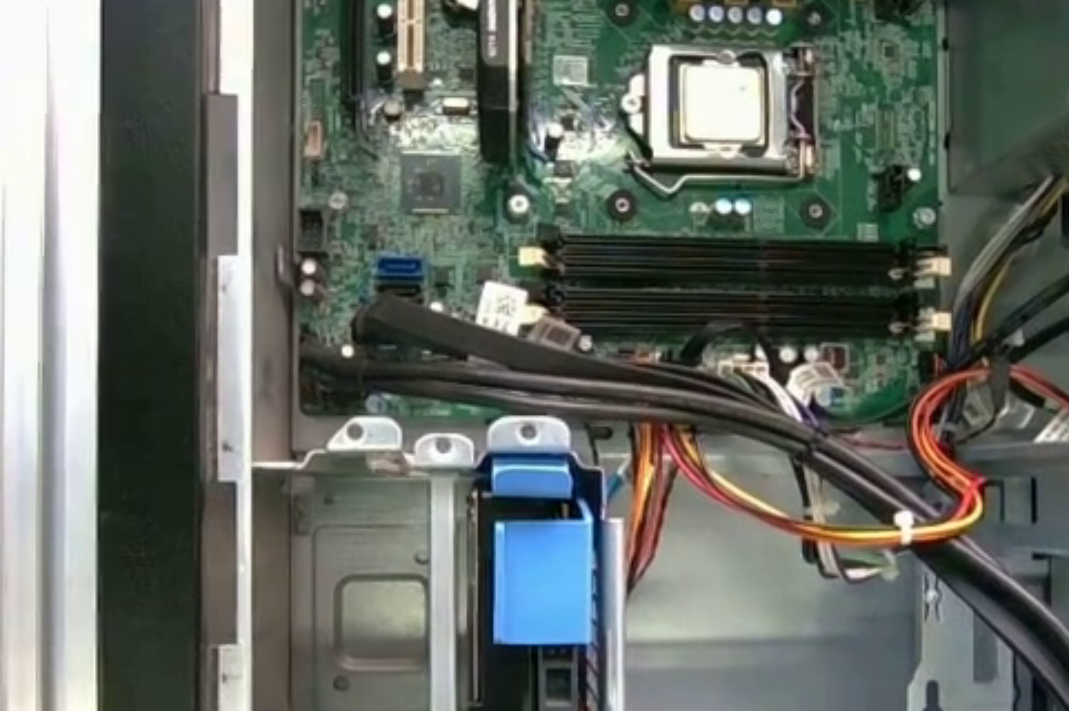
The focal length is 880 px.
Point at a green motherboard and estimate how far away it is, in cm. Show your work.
Pixel: (396, 178)
Edge pixels: (298, 141), (938, 141)
Span in the image = 938 − 298 = 640 px
Physical span ≈ 24.5 cm
Depth = focal length × physical span / span in the image = 880 × 24.5 / 640 = 33.7 cm
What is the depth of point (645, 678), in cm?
34.5
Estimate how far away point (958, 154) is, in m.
0.342
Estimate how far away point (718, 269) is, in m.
0.326
